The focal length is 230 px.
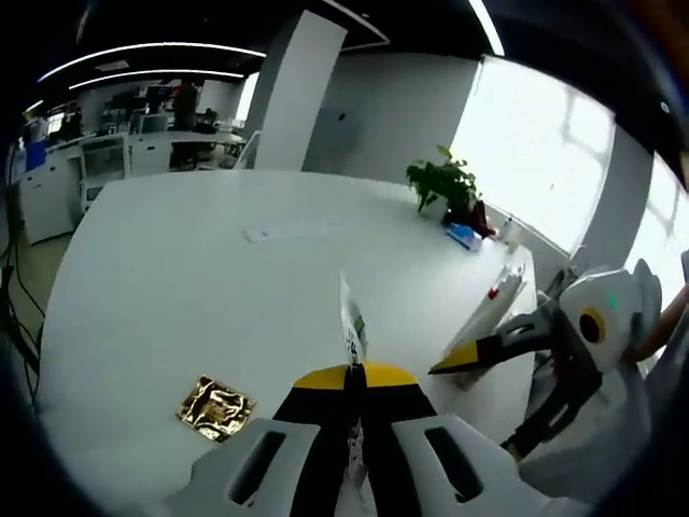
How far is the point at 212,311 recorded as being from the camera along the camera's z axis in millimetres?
259

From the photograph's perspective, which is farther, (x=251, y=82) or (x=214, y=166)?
(x=251, y=82)

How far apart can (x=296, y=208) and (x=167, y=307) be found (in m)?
0.473

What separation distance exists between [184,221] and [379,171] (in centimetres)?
272.0

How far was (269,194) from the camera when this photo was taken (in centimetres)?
68.5

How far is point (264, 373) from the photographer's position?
0.708ft

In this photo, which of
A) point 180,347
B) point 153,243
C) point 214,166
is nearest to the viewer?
point 180,347

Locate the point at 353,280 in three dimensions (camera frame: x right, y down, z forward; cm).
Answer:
(0.8, 4.1, 42.1)

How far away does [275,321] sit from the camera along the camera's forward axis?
28.4 cm

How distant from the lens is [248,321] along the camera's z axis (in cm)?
26.9

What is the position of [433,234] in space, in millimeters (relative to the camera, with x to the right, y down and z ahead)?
(325, -93, 839)

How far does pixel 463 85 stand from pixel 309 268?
2830 mm

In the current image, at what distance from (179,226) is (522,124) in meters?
2.832

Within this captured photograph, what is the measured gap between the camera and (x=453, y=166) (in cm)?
91.8

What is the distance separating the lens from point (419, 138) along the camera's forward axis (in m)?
2.362

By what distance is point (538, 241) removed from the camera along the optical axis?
68.65 inches

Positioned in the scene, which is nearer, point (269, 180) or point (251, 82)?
point (269, 180)

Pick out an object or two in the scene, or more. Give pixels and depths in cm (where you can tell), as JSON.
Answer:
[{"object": "potted plant", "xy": [444, 183], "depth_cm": 92.6}, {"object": "table", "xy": [215, 259], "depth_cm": 34.8}, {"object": "sachet", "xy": [350, 318]}, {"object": "crumpled gold foil packet", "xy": [215, 406], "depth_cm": 16.0}]
